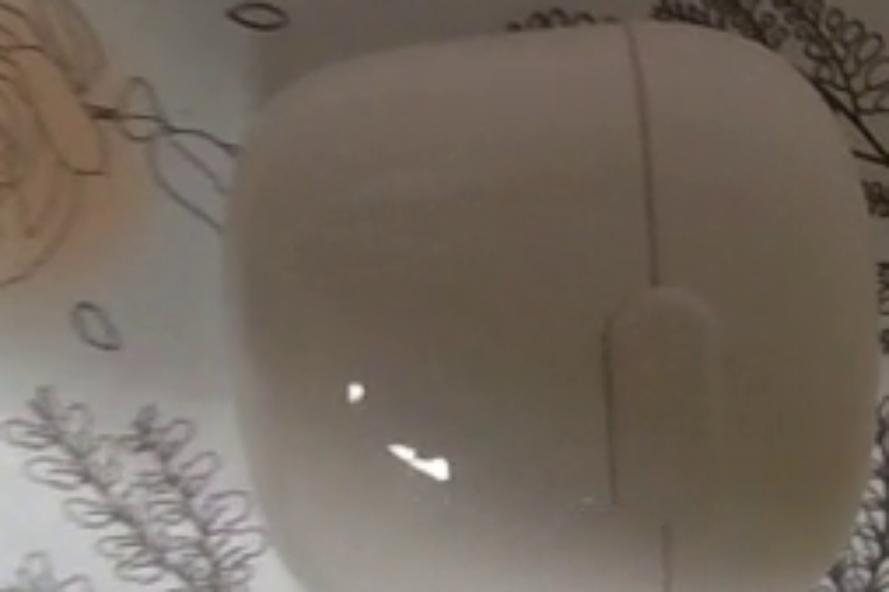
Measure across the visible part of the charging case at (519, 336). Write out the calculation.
Actual size ≈ 4.5 cm
Edge pixels: (242, 357), (877, 311)
Size in pixels = √((877 − 242)² + (357 − 311)²) = 637 px
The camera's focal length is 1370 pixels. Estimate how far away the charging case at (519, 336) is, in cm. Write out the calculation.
Depth = focal length × actual size ÷ size in pixels = 1370 × 4.5 ÷ 637 = 9.7 cm
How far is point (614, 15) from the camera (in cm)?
10.4
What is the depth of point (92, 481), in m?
0.117
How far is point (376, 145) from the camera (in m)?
0.093
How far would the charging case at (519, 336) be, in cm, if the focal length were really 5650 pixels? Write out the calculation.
Depth = focal length × actual size ÷ size in pixels = 5650 × 4.5 ÷ 637 = 39.9 cm
